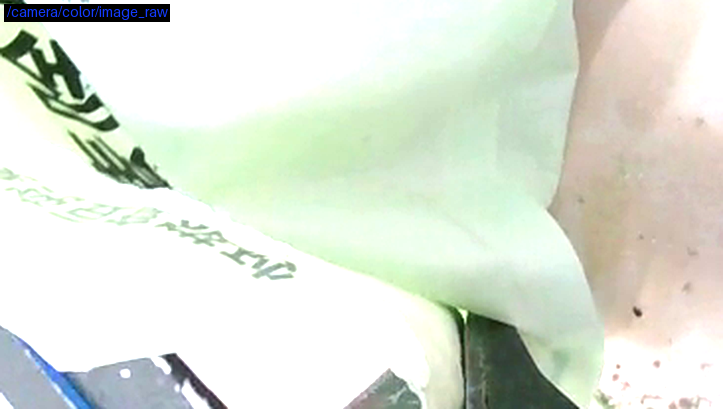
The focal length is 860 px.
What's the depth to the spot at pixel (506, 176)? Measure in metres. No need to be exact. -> 0.12
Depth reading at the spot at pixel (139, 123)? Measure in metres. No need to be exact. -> 0.11
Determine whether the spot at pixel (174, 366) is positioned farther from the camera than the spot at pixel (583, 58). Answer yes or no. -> Yes.
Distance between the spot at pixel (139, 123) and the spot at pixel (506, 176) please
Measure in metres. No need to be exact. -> 0.05
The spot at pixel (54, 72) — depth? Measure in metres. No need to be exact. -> 0.13
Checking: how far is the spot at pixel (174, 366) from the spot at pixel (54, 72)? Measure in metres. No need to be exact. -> 0.16
